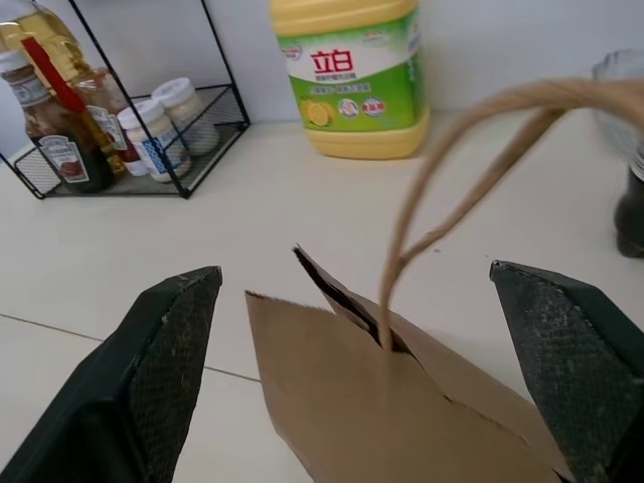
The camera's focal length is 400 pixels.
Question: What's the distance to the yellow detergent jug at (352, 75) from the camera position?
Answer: About 0.408 m from the camera.

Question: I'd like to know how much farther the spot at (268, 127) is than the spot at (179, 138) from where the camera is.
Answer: Looks like 0.085 m.

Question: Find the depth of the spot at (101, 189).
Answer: Somewhere near 0.585 m.

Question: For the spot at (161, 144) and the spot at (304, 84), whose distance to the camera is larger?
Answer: The spot at (161, 144) is farther.

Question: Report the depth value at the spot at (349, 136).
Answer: 0.458 m or so.

